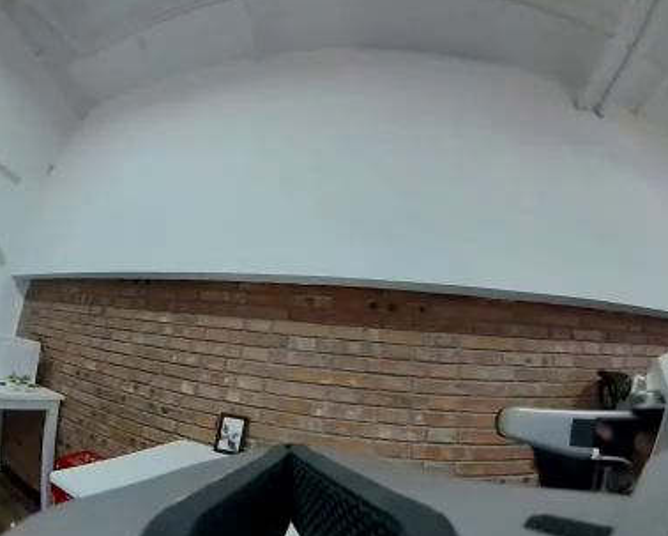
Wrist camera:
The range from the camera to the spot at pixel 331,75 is 1444 mm.
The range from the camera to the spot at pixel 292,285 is 1079 mm.
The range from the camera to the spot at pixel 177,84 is 1614 mm.
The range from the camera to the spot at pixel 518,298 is 938 mm.
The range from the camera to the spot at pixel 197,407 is 873 mm.
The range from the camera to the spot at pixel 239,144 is 1243 mm.
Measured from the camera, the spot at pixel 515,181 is 1076 mm away.
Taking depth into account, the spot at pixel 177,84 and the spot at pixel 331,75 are 1162 mm apart.
